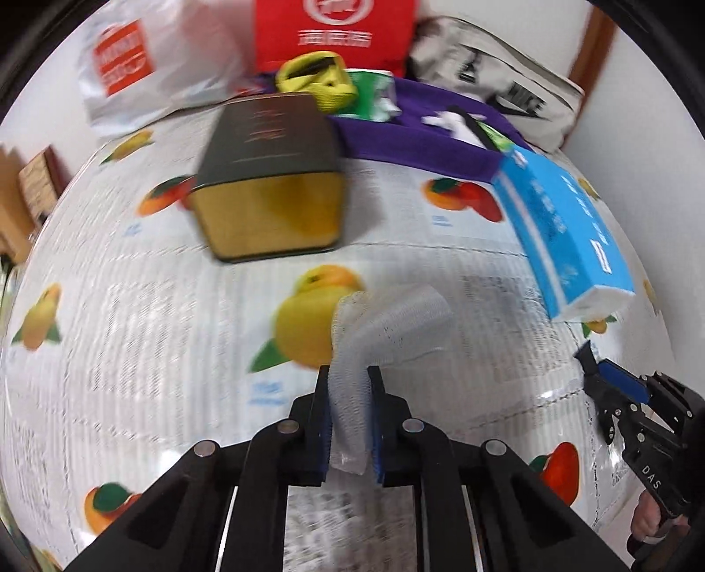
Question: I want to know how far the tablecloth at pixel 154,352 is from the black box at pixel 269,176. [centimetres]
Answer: About 11.3 centimetres apart.

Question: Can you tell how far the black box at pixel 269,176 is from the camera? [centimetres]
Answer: The black box at pixel 269,176 sits about 10.8 centimetres away.

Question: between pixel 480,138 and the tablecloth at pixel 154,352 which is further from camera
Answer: Pixel 480,138 is the farther one.

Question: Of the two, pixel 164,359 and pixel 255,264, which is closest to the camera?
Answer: Looks like pixel 164,359.

